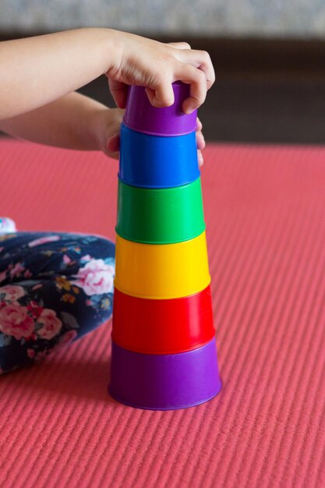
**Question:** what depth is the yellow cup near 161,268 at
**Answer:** 99.5 centimetres

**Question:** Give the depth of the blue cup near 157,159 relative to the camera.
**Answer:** 96.7 centimetres

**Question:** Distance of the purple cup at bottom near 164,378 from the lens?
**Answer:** 101.8 centimetres

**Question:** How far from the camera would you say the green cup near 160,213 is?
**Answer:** 98.1 centimetres

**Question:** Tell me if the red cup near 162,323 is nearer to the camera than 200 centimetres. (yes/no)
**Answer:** yes

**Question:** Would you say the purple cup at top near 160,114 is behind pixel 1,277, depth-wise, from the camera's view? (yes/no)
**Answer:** no

